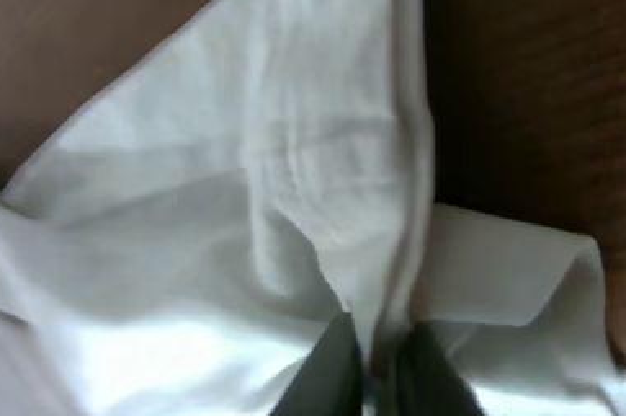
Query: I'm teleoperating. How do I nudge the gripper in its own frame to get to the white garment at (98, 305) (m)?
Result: left: 0.080 meters, down: 0.033 meters and forward: 0.046 meters
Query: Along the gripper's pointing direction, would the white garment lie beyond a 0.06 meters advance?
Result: no
